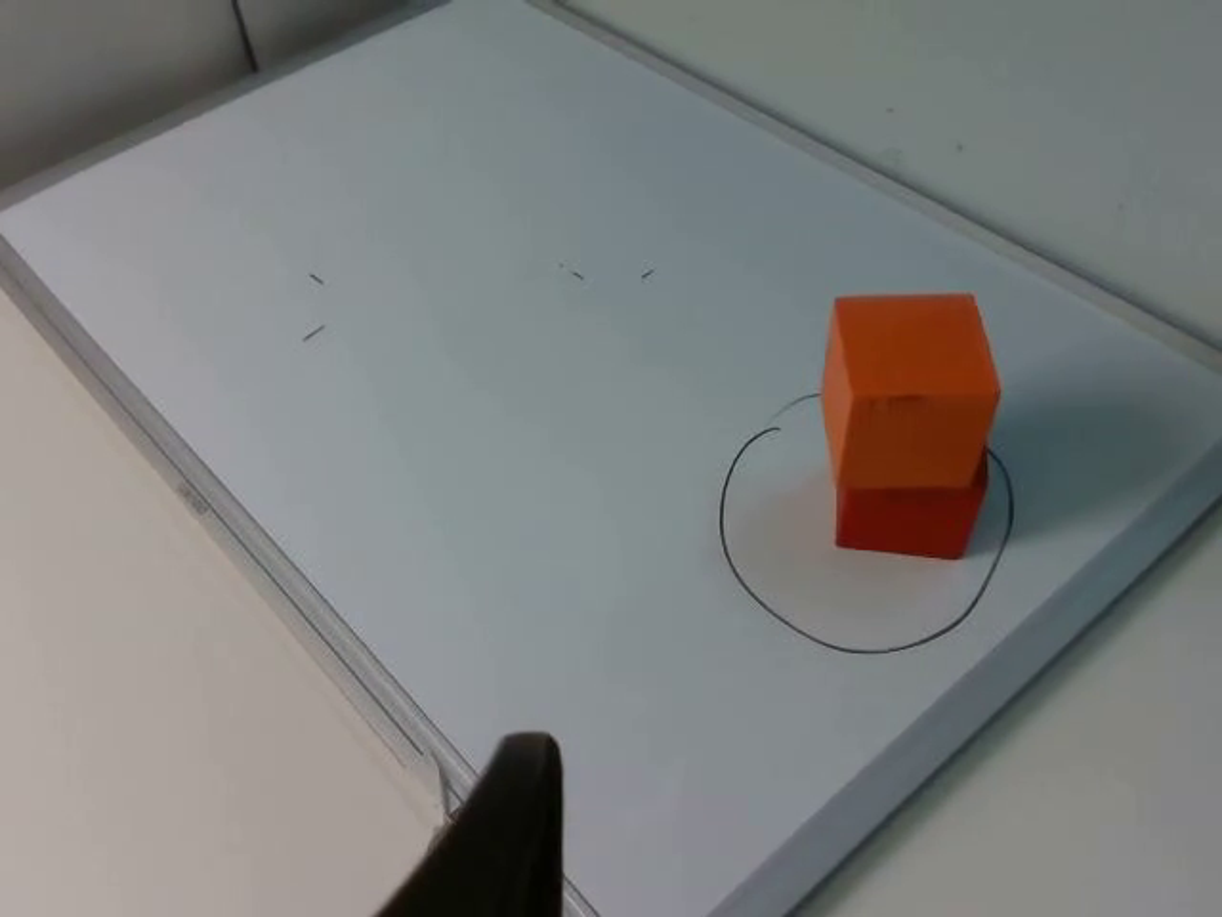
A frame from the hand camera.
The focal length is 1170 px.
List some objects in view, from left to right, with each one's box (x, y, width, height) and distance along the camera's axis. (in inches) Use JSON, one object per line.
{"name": "whiteboard", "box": [0, 0, 1222, 917], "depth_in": 23.1}
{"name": "orange cube", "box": [823, 294, 178, 195], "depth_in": 15.5}
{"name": "orange cube", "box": [836, 457, 151, 103], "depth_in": 17.9}

